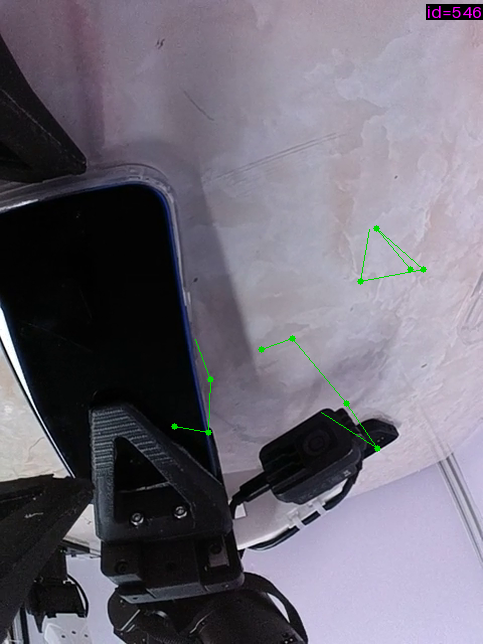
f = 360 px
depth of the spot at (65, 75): 8 centimetres
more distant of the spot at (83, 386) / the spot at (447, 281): The spot at (447, 281)
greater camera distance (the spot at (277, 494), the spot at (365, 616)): The spot at (365, 616)
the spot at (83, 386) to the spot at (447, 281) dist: 19 centimetres
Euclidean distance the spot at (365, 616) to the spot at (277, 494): 61 centimetres
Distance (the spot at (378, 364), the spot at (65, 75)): 23 centimetres
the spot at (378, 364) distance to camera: 23 centimetres
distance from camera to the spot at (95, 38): 7 centimetres
